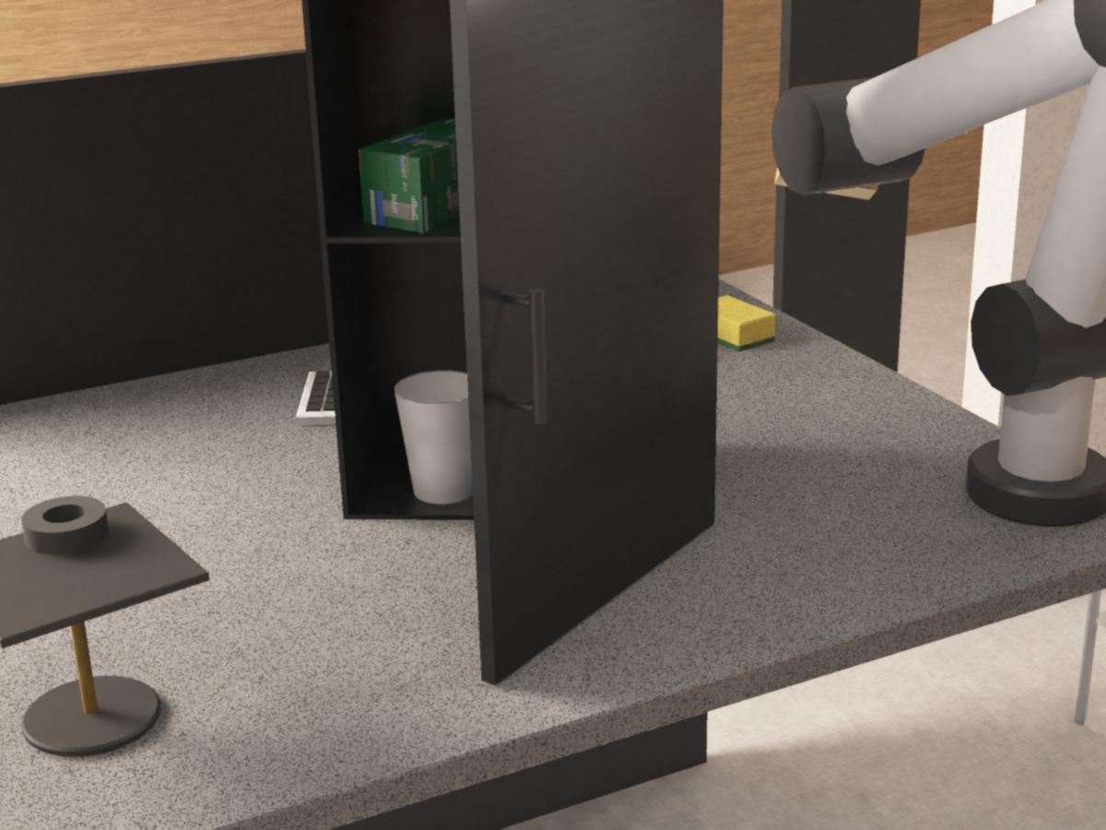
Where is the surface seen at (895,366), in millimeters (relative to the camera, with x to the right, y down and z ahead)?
(684, -97, 3368)

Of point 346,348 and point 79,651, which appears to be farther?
point 346,348

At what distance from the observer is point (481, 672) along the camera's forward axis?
134.6 centimetres

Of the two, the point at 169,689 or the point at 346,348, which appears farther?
the point at 346,348

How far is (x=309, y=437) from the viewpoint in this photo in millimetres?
1806

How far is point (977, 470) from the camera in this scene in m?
1.61

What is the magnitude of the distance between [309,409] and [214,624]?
1.416 feet

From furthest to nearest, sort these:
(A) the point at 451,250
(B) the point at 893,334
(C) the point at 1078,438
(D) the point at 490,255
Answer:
(B) the point at 893,334, (A) the point at 451,250, (C) the point at 1078,438, (D) the point at 490,255

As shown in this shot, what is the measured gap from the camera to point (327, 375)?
1923mm

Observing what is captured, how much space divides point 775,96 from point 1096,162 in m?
3.28

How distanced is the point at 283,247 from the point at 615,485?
2.385ft

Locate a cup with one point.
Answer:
(437, 434)

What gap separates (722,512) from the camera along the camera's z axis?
1.62 metres

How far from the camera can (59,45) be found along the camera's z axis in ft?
12.05

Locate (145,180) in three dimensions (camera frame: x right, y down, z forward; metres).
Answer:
(-0.458, -0.263, 1.894)

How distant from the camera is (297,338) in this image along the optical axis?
2.04m

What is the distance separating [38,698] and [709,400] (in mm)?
630

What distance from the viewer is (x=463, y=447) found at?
161.6 cm
